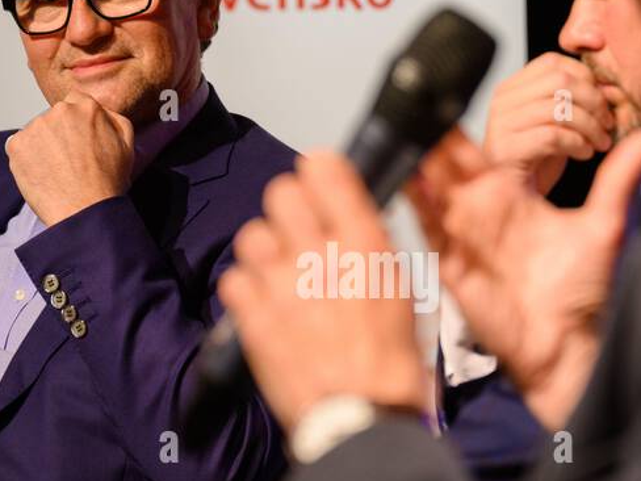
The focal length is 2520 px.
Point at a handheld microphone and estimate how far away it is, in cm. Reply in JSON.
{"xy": [378, 166], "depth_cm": 124.9}
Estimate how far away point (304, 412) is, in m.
1.145
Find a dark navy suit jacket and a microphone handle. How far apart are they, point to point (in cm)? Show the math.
Dark navy suit jacket: at (53, 387), depth: about 181.4 cm
Microphone handle: at (223, 342), depth: about 122.2 cm
Offset in the image plane: about 16.0 cm
Depth offset = 181.4 - 122.2 = 59.2 cm
Total distance = sqrt(offset in the image plane^2 + depth offset^2) = sqrt(16.0^2 + 59.2^2) = 61.3 cm
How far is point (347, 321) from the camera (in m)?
1.154
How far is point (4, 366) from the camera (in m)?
1.879
